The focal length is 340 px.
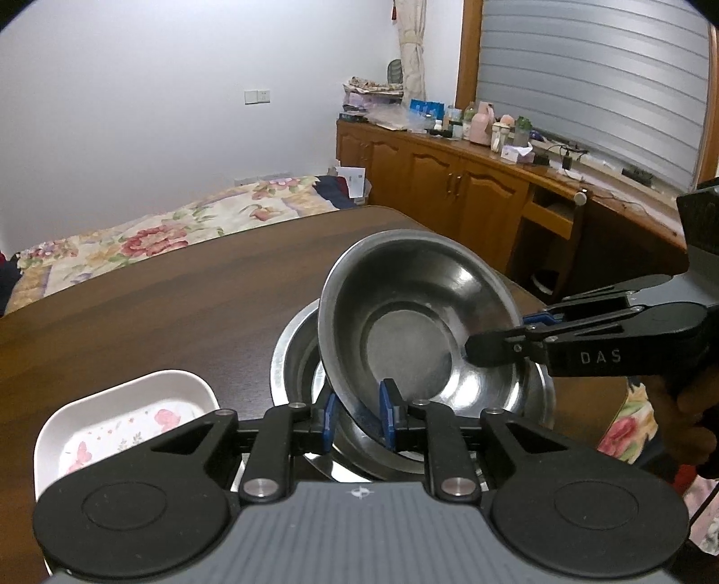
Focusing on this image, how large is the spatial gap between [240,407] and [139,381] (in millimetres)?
77

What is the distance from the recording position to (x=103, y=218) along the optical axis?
1559 millimetres

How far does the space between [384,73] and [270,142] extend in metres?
1.027

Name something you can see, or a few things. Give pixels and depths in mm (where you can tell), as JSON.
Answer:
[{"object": "white floral tray", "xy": [126, 418], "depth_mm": 185}, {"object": "grey roller shutter", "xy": [592, 85], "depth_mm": 1023}, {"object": "larger steel bowl", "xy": [292, 354]}]

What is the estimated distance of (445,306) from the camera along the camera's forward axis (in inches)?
8.69

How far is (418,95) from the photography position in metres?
1.809

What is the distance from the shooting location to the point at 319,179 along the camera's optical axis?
1457 millimetres

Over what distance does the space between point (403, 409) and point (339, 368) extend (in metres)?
0.043

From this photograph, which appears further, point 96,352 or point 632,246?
point 632,246

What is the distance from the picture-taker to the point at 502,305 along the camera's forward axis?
0.206 meters

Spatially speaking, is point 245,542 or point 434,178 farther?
point 434,178

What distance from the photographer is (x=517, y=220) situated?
4.057 ft

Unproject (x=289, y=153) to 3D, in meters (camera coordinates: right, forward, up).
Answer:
(-0.504, 2.072, 1.088)

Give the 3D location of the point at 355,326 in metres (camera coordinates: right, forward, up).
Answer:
(-0.004, 0.192, -0.008)

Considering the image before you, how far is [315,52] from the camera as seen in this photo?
5.637ft

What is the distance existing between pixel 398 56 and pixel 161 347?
8.469 feet

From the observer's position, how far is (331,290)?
0.535ft

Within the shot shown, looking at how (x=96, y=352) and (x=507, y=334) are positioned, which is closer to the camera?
(x=507, y=334)
